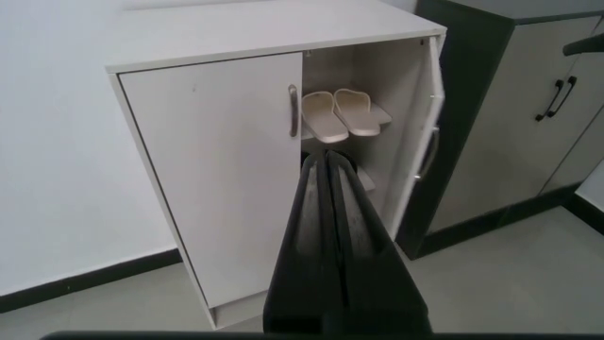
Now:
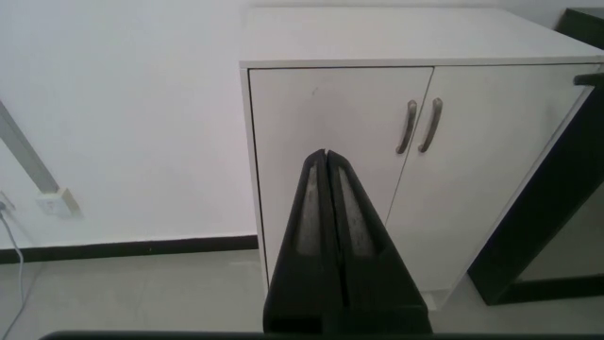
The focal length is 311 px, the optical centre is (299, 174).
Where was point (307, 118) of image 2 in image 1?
[193, 116]
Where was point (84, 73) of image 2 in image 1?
out of view
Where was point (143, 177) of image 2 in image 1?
[42, 209]
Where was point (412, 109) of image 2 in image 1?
[293, 93]
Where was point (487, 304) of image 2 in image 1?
[410, 259]
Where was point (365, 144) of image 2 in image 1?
[259, 133]
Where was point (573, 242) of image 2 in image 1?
[462, 189]
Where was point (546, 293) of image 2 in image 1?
[455, 238]
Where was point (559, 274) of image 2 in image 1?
[460, 220]
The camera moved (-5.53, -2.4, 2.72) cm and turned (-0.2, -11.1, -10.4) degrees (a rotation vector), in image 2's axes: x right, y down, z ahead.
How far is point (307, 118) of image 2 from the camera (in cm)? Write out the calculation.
Same point in image 1: (193, 116)
Lens distortion: small
Corrected for the turn = (193, 116) rotated by (0.2, 11.1, 10.4) degrees = (268, 105)
Disparity in x = 268 − 307 = -39 px
Pixels from centre = 268 − 299 = -31 px
Depth = (focal length × move right − pixels from centre × move ahead) / disparity = (311 × (-5.53) − (-31) × 2.72) / (-39) = (-1719.83 − (-84.32)) / (-39) = -1635.51 / (-39) = 41.9 cm
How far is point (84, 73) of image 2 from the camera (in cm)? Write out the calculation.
Same point in image 1: out of view, so can't triangulate
Depth by eye ≈ 63.9 cm
